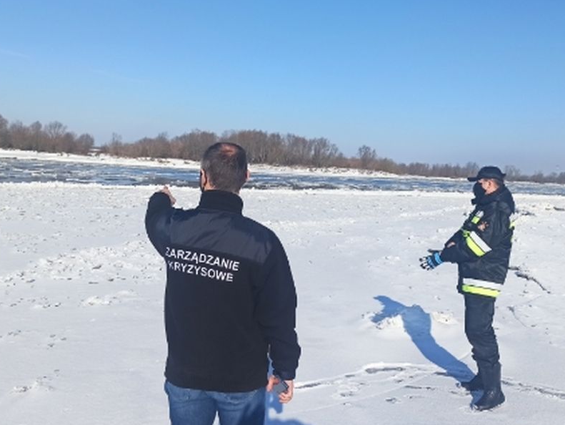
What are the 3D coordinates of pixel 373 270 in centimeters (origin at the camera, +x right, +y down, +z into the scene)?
(157, 100, 1021)

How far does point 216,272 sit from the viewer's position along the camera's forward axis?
2.46 metres

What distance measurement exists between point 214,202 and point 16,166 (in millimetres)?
43138

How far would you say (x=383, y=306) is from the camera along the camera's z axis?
310 inches

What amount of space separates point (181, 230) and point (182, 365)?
565mm

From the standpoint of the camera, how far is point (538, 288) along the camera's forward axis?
910 cm

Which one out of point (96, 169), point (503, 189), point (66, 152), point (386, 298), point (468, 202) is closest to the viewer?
point (503, 189)

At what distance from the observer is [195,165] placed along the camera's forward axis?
69036mm

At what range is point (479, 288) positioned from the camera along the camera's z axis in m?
4.63

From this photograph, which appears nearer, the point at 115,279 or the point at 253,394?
the point at 253,394

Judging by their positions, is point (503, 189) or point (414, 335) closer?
point (503, 189)

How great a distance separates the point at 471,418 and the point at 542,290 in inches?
209

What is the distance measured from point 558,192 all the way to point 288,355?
52.3 metres

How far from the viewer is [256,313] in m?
2.52

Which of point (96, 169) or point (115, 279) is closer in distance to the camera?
point (115, 279)

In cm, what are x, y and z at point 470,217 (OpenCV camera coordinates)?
(149, 4, 468)

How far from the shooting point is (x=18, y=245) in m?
11.1

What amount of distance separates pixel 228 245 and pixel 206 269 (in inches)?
5.5

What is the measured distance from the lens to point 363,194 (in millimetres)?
30162

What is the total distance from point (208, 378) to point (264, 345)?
0.27 meters

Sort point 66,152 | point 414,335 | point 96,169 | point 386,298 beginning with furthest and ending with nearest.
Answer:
point 66,152 > point 96,169 > point 386,298 > point 414,335

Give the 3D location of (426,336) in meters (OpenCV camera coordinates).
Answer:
(1.63, 1.41, 6.67)

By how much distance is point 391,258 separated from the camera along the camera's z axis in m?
11.2
